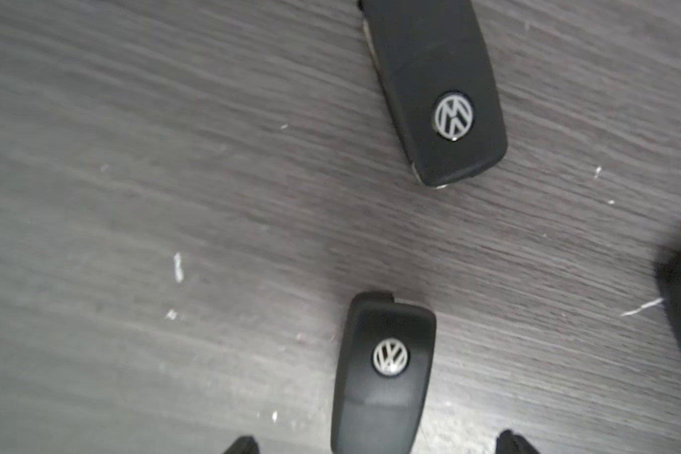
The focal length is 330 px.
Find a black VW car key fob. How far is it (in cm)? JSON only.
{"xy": [383, 379], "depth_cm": 11.8}
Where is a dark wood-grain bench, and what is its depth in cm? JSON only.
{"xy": [69, 214], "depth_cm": 11.8}
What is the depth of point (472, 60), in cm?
10.2
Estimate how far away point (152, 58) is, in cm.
11.0
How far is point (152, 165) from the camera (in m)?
0.116
